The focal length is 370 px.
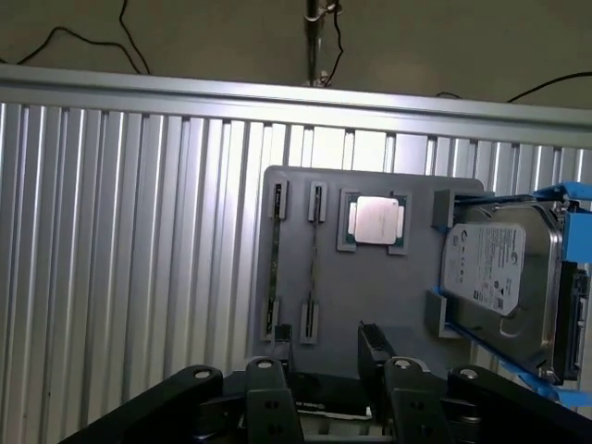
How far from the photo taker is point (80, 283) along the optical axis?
1.175ft

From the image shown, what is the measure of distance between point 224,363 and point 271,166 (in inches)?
7.80

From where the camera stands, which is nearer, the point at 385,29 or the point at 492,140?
the point at 492,140

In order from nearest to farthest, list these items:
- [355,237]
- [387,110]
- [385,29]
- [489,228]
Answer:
1. [489,228]
2. [355,237]
3. [387,110]
4. [385,29]

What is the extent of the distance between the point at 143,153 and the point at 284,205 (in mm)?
155

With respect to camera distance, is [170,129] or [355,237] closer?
[355,237]

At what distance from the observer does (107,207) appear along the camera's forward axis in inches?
14.06

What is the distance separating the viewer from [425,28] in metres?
1.194

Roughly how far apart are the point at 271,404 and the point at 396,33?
4.414ft

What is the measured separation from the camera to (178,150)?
35.6 cm

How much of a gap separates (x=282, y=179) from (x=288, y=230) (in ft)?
0.165

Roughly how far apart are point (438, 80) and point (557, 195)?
1133 millimetres

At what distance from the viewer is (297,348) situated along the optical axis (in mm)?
345

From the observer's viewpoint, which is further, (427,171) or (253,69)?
(253,69)

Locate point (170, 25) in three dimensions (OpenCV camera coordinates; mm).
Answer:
(-418, -674, 1210)

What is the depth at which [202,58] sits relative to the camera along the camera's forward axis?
47.40 inches

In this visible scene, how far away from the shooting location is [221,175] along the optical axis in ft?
1.166

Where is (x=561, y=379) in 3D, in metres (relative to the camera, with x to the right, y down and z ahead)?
(0.142, 0.082, 0.192)

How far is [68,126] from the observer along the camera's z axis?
1.171ft

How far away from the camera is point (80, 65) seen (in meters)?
1.216

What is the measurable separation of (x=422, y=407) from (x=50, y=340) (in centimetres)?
39.6

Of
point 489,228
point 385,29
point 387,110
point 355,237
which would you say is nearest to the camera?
point 489,228

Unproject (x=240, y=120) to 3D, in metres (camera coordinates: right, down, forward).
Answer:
(-0.053, -0.103, 0.355)
